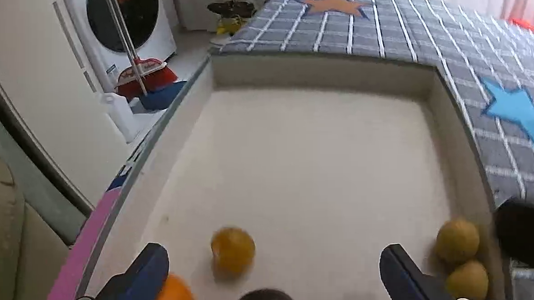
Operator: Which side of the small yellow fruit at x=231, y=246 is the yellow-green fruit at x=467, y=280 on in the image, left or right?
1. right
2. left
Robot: 1
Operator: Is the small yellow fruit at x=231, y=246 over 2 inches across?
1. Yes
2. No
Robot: 2
